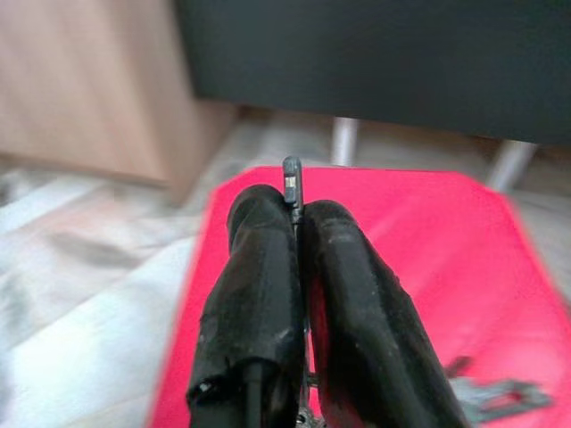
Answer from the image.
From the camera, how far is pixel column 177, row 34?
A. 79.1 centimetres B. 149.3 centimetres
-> A.
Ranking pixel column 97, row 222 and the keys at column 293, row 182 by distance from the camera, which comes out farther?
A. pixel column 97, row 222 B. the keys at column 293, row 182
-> A.
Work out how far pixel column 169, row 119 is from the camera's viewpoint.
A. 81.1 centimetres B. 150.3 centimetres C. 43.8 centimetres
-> A.
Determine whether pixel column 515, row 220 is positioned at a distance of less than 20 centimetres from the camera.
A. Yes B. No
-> B.
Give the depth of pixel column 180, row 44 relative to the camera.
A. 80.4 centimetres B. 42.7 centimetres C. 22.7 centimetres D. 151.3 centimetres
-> A.
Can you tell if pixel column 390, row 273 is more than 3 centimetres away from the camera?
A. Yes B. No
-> A.
